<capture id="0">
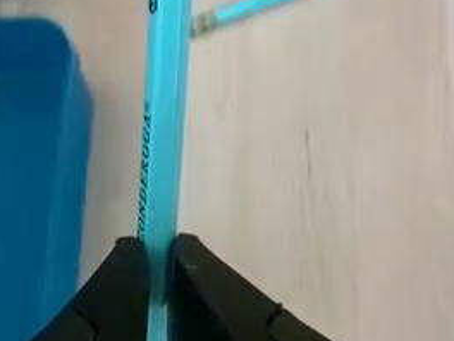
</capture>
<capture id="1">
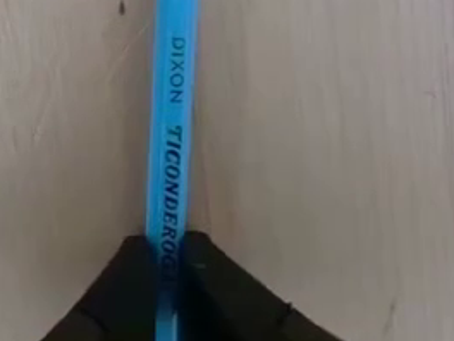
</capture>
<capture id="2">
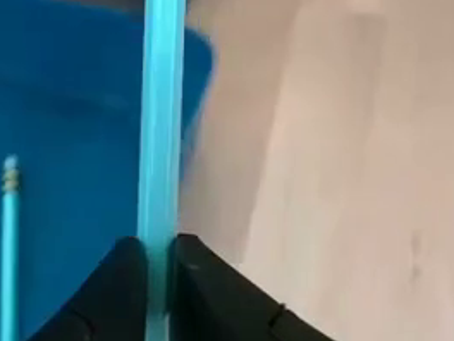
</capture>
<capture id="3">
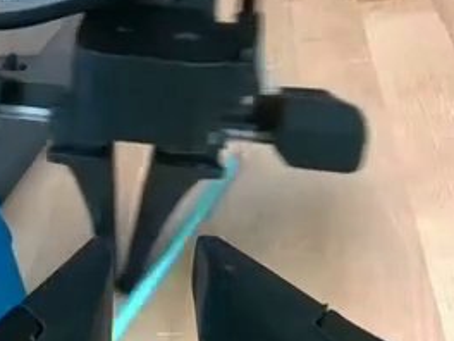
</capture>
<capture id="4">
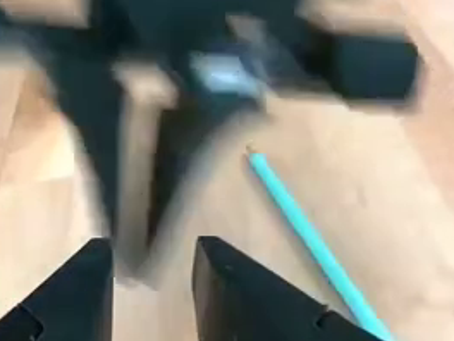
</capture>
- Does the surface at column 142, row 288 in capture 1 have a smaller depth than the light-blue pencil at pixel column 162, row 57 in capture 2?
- yes
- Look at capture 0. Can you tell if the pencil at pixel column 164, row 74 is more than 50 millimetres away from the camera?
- yes
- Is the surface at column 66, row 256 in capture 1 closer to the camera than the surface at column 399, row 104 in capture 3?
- yes
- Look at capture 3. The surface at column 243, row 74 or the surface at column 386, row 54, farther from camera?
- the surface at column 386, row 54
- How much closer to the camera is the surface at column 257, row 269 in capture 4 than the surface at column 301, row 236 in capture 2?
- 182 millimetres
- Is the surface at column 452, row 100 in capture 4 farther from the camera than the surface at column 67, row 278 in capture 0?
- yes
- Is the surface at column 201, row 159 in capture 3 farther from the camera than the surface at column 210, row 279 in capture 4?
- yes
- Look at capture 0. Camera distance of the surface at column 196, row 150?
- ~289 millimetres
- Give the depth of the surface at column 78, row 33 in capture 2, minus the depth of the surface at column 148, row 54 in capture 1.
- 171 millimetres
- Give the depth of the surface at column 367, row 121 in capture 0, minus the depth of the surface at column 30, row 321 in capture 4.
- 224 millimetres
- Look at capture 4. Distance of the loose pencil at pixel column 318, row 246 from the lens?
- ~275 millimetres
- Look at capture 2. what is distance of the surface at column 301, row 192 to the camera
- ~285 millimetres
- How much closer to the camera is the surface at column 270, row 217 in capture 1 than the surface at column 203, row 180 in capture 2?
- 182 millimetres
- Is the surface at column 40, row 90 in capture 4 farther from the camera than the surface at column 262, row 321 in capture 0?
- yes
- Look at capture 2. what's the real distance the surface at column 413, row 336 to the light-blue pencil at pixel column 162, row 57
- ~202 millimetres
